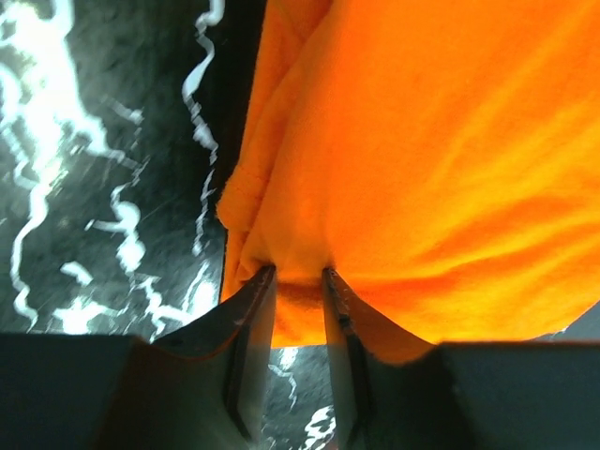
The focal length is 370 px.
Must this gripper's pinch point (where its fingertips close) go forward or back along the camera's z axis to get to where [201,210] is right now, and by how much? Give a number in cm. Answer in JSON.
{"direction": "back", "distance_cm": 2.0}

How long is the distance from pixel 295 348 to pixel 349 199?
102 mm

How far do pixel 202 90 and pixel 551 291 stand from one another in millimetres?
177

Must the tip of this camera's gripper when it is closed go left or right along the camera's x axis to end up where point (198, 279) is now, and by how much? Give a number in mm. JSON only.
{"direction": "left", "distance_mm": 40}

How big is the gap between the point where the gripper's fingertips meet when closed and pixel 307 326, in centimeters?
2.4

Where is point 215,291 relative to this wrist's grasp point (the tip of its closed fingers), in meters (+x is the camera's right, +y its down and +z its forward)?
(-0.034, 0.007, 0.004)

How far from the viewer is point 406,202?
0.131 m

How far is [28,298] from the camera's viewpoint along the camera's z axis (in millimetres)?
129

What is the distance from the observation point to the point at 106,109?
0.333 ft

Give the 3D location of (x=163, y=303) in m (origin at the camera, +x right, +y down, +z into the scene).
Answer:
(-0.056, 0.031, 0.149)

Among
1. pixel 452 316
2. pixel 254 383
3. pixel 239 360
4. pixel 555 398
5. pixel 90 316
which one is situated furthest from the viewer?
pixel 452 316

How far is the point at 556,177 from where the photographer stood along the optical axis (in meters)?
0.140

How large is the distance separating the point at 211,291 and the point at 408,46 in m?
0.115

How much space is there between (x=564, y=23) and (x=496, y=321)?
0.421 feet

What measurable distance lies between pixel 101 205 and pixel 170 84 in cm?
4.6

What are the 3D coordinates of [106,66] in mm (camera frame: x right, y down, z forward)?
(-52, -43, 96)

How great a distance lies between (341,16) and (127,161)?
2.96 inches

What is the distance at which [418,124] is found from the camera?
118mm

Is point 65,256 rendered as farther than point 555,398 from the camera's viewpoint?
Yes

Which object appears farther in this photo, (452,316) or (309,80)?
(452,316)

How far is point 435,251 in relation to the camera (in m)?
0.146

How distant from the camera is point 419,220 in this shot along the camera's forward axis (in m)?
0.136

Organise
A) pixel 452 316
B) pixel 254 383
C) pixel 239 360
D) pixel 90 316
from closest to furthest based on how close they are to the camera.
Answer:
1. pixel 239 360
2. pixel 254 383
3. pixel 90 316
4. pixel 452 316

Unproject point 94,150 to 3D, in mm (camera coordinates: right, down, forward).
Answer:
(-61, -23, 107)

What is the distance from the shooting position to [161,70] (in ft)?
0.328

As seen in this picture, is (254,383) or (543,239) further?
(543,239)

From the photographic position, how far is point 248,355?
8.2 centimetres
